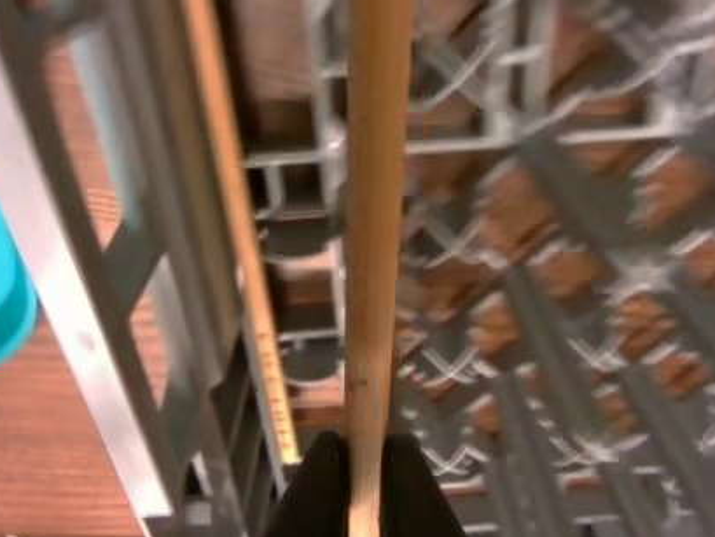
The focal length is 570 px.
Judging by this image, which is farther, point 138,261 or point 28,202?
point 138,261

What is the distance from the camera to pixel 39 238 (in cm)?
9.2

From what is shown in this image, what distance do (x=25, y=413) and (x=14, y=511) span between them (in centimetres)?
7.6

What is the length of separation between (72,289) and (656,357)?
0.226 metres

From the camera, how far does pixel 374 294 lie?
0.248 feet

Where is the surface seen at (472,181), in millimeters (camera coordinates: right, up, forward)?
(38, 29, 188)

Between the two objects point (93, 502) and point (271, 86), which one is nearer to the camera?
point (271, 86)

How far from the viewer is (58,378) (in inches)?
9.69

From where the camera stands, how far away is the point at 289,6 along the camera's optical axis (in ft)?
0.533

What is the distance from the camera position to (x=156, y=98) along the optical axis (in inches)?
4.96

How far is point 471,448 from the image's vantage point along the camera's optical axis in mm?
255

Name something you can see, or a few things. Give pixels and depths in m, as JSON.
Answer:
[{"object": "thin wooden chopstick", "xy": [376, 207], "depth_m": 0.069}]

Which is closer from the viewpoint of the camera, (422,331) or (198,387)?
(198,387)

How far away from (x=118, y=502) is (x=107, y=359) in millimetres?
227

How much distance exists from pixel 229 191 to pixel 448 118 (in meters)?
0.072

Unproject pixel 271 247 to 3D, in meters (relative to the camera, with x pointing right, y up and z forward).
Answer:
(-0.029, 0.007, 0.191)

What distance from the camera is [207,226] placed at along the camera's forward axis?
0.529 feet

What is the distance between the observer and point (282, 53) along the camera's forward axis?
6.65 inches
